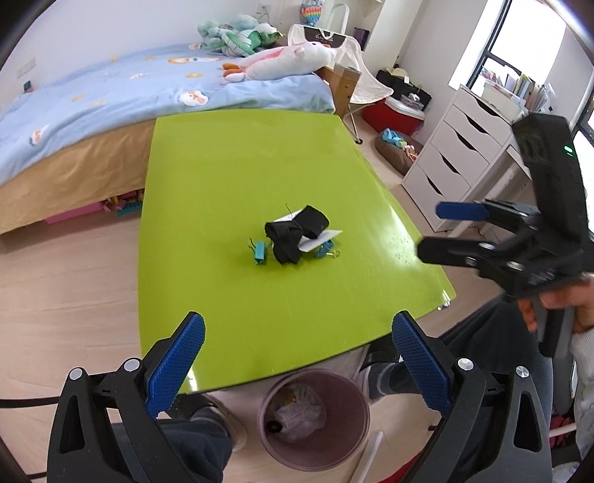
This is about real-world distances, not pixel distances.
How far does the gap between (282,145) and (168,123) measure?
11.08 inches

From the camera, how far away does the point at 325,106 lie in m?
0.598

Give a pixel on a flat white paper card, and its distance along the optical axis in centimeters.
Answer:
[321,239], 29.5 centimeters

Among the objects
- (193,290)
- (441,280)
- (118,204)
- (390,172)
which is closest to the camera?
(193,290)

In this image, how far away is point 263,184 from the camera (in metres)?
0.370

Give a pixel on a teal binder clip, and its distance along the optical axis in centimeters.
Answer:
[260,253], 27.5 centimeters

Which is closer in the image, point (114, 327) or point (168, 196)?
point (168, 196)

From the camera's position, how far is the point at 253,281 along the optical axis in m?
0.268

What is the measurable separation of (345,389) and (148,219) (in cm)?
46.6

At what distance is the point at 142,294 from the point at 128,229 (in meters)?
0.611

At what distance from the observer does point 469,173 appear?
789mm

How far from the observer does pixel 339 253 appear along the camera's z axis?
0.321 metres

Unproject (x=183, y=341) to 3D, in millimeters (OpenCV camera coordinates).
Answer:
(-49, 42, 85)

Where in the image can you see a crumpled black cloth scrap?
(296, 233)

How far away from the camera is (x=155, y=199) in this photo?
310 mm

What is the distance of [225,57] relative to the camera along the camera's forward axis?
0.883m

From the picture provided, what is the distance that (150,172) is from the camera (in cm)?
34.3

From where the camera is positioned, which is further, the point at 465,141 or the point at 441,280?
the point at 465,141

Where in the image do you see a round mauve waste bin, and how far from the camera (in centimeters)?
[356,423], 34.9 centimeters

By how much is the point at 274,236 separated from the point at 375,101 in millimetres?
1256

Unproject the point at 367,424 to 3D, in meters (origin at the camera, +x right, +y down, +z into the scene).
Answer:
(0.132, 0.340, 0.323)

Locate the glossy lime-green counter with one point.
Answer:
(257,165)
